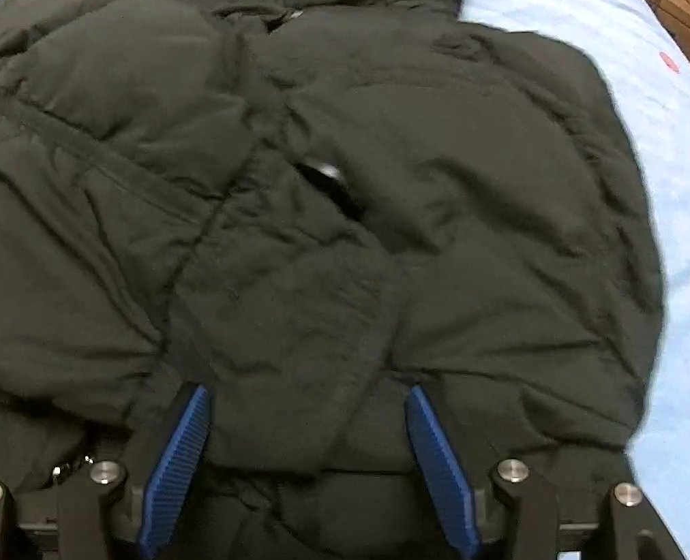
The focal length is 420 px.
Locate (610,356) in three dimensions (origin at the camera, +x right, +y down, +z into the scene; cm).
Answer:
(9.6, 2.7, 12.7)

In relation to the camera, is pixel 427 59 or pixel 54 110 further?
pixel 427 59

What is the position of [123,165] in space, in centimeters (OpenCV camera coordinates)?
(-7.8, -4.1, 13.1)

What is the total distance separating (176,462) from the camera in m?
0.080

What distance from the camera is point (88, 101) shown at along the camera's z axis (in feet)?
0.411

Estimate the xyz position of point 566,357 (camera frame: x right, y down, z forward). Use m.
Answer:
(0.074, 0.025, 0.124)

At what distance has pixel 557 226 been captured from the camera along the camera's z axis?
13.7 cm

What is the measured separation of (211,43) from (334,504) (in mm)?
178

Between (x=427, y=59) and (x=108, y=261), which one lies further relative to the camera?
(x=427, y=59)

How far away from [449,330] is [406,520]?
2.55 inches

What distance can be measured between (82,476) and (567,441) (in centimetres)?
13.6

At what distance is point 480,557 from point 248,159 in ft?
0.445

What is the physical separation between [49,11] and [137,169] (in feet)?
0.427

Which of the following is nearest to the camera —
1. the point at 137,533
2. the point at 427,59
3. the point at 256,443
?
the point at 137,533

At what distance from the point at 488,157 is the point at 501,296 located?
0.170ft

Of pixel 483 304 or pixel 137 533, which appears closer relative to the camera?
pixel 137 533

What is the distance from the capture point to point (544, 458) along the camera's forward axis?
0.384 feet

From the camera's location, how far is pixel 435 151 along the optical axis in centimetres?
14.3

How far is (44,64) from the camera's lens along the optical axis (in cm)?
12.2

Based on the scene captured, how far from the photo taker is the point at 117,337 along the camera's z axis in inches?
4.69

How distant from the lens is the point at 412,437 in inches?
4.35

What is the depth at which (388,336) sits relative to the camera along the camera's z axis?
0.122 m

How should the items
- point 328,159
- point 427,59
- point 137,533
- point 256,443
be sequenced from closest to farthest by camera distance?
point 137,533, point 256,443, point 328,159, point 427,59
